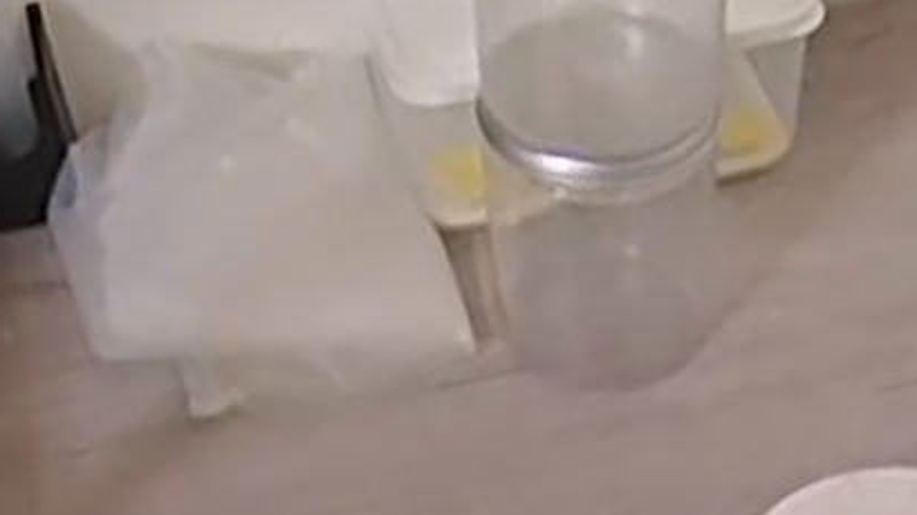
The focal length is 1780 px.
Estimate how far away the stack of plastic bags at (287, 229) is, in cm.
75.4
